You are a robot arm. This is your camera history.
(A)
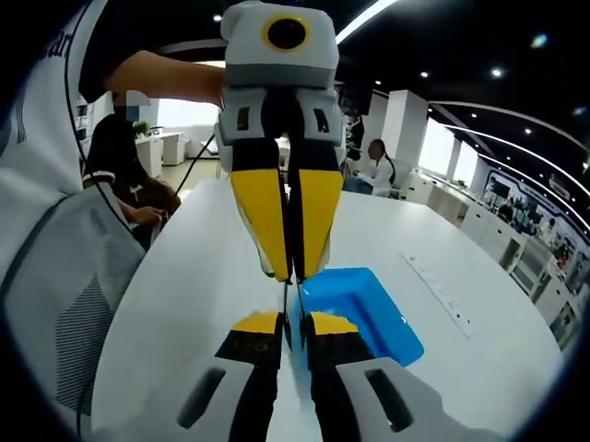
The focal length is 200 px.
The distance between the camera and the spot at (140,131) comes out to 2386 mm.
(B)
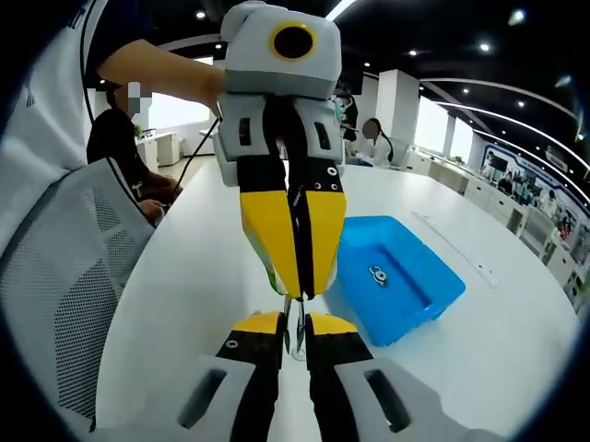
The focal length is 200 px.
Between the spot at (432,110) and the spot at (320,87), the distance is 6031 mm.
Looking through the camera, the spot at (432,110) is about 3676 mm away.
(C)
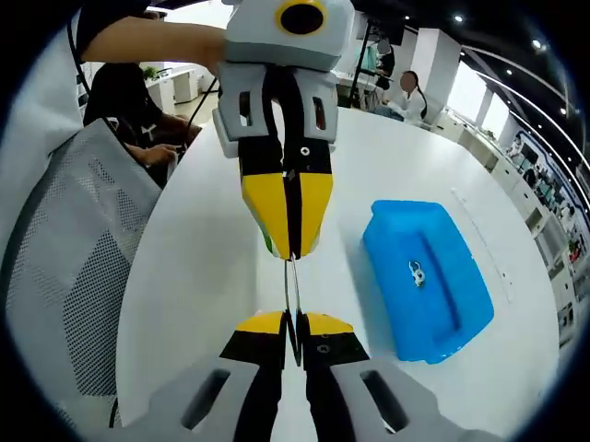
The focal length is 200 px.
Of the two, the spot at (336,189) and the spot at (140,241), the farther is the spot at (336,189).
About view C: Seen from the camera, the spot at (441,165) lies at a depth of 426 mm.
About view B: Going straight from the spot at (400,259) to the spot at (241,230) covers 250 mm.
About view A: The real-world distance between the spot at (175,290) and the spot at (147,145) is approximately 3334 mm.
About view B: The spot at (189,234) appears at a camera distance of 282 mm.
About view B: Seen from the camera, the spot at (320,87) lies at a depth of 110 mm.
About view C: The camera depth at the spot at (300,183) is 103 mm.
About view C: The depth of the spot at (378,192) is 288 mm.
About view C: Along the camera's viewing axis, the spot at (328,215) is 243 mm out.
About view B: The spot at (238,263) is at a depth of 241 mm.
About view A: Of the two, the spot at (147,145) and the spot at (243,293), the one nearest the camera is the spot at (243,293).
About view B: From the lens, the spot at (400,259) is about 257 mm away.
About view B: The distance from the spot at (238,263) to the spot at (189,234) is 112 mm.
